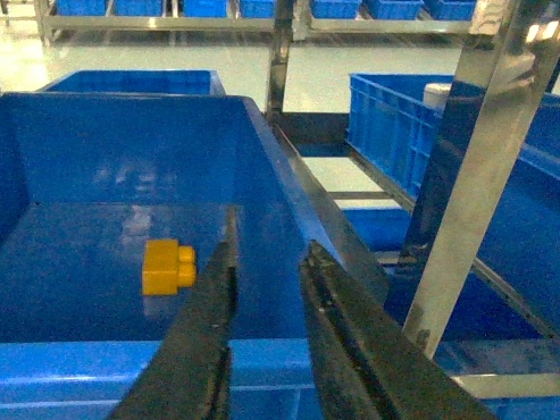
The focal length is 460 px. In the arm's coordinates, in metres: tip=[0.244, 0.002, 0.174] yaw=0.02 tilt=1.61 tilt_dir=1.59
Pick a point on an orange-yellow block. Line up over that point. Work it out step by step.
Orange-yellow block: pixel (168, 263)
Spot straight below the gripper: below the image
Offset right in the image: about -0.063 m
Offset up in the image: about 0.305 m
Image right, in the arm's axes = (cos(yaw), sin(yaw)) = (cos(0.02), sin(0.02)) = (1.000, 0.020)
Image up, in the arm's axes = (-sin(yaw), cos(yaw)) = (-0.020, 1.000)
Move = offset right * image right + offset up * image up = -0.063 * (1.000, 0.020) + 0.305 * (-0.020, 1.000) = (-0.069, 0.304) m
New position = tip + move = (0.244, 0.002) + (-0.069, 0.304) = (0.175, 0.306) m
Length of the move = sqrt((-0.069)^2 + 0.304^2) = 0.312 m
Lined up already (within 0.02 m)? 0.312 >= 0.02, so no
